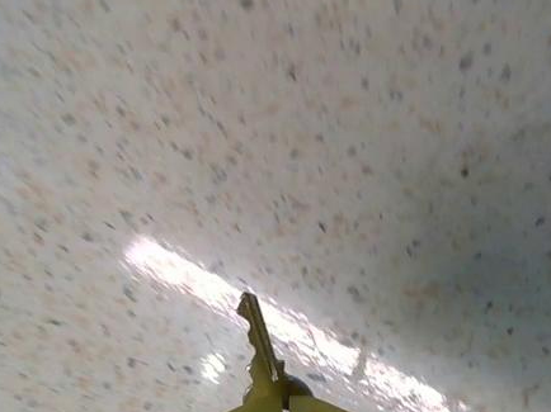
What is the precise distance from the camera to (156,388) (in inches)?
6.47

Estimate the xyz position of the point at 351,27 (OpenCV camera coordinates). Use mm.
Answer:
(20, -48, 136)

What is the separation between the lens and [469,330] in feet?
0.43

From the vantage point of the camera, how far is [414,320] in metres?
0.14

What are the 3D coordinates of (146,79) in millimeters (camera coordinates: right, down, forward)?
(-40, -39, 157)

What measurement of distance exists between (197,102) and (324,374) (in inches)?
3.55

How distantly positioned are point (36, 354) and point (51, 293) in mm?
26

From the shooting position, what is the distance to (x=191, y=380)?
160 mm

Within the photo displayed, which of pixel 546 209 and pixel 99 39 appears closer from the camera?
pixel 546 209

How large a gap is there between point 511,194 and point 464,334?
0.128ft

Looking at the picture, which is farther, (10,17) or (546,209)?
(10,17)

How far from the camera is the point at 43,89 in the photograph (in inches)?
6.69

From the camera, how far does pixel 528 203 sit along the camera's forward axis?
0.12 meters

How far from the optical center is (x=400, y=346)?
0.450 feet

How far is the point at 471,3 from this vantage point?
126mm

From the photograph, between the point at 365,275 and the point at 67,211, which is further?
the point at 67,211

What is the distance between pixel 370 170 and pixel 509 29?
0.05 meters

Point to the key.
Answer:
(259, 341)
